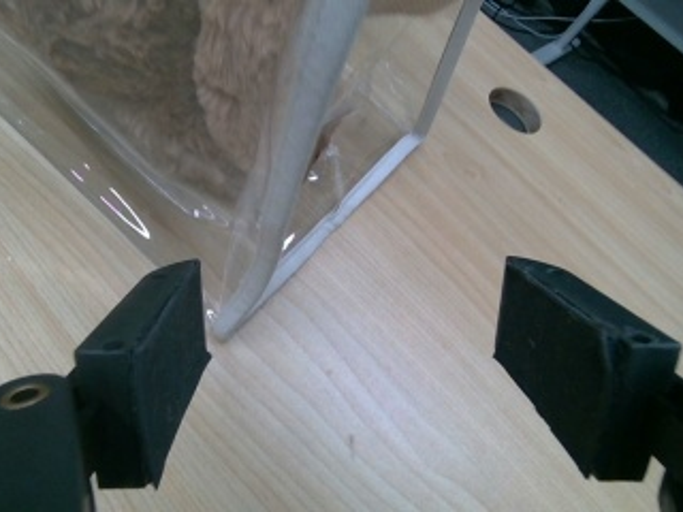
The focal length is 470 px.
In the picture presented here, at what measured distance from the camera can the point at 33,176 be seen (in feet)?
0.719

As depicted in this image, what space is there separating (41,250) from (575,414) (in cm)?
21.9

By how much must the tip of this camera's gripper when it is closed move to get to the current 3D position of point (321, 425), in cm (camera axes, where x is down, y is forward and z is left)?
(7.2, 10.1, 1.2)

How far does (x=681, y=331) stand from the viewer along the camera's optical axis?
0.327 m

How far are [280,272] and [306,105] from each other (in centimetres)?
14.2

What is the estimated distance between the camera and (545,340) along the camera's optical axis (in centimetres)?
8.5

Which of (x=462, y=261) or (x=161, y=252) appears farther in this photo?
(x=462, y=261)

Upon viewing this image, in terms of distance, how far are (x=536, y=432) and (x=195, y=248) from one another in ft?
0.670

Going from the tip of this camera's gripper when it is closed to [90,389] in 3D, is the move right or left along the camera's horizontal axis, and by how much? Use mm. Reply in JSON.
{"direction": "left", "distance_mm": 38}

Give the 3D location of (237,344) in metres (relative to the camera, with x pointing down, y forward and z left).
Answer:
(0.042, 0.216, 0.049)

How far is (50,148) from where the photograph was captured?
0.229 m

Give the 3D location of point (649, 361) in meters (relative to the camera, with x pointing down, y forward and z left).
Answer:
(0.015, 0.068, -0.044)

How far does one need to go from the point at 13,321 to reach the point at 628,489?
1.039 ft

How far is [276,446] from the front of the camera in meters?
0.202

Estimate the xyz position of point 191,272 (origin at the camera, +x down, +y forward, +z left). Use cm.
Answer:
(0.3, 8.9, 2.9)

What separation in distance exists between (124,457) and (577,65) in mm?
2102

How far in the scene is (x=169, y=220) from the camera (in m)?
0.233

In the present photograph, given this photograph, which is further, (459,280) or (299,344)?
(459,280)

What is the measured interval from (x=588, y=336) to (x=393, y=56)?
1.081ft

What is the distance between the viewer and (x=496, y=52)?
0.409 meters

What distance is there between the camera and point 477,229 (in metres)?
0.304

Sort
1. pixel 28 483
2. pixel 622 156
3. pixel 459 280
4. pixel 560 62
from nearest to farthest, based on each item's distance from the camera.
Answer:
pixel 28 483 < pixel 459 280 < pixel 622 156 < pixel 560 62

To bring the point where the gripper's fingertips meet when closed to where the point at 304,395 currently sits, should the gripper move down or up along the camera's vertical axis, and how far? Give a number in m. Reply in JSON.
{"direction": "down", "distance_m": 0.059}

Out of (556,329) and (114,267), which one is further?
(114,267)

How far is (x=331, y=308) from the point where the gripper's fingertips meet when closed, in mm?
131

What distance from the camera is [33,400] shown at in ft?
0.196

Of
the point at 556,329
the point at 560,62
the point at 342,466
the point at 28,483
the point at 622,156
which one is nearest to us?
the point at 28,483
